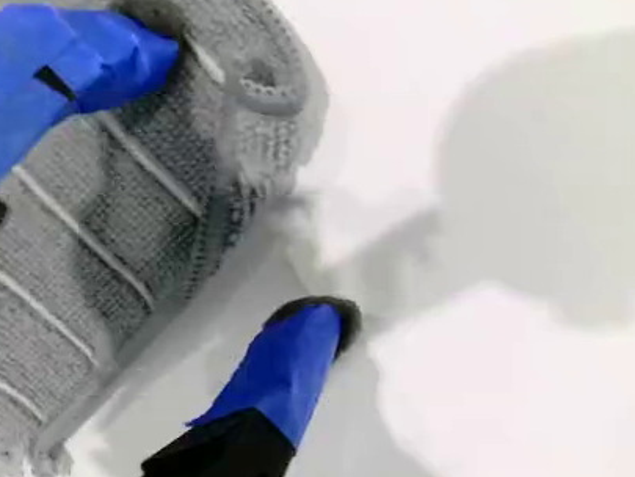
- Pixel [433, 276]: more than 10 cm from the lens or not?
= yes
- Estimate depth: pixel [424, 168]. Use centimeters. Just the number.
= 13.6
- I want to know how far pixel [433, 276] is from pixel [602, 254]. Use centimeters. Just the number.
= 3.3
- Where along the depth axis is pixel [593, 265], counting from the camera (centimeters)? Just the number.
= 13.2
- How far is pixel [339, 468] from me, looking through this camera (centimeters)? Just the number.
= 16.7
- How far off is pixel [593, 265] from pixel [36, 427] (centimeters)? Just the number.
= 13.7
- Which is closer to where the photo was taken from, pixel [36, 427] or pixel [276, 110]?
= pixel [276, 110]
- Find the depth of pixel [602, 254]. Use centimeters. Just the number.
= 13.1
